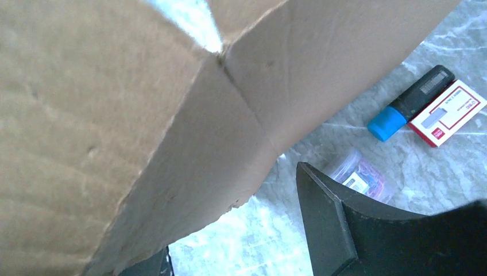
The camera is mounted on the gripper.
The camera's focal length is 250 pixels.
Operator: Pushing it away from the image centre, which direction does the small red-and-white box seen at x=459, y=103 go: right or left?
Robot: right
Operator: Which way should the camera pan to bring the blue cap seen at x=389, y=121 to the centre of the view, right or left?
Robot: right
